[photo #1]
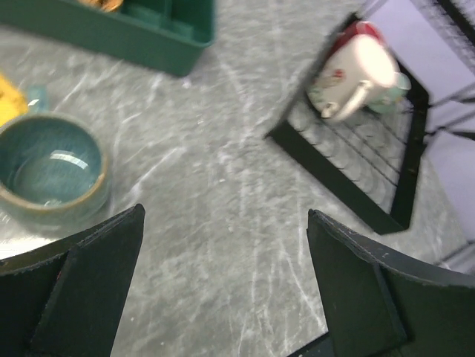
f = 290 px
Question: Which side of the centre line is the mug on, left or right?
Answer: right

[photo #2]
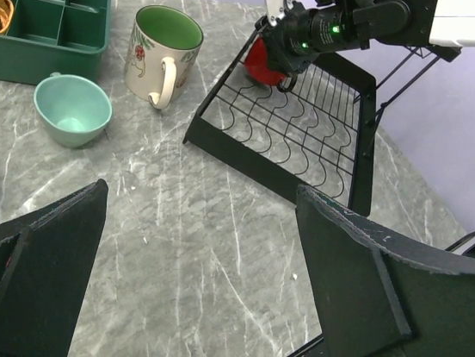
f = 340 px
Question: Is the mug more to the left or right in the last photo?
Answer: left

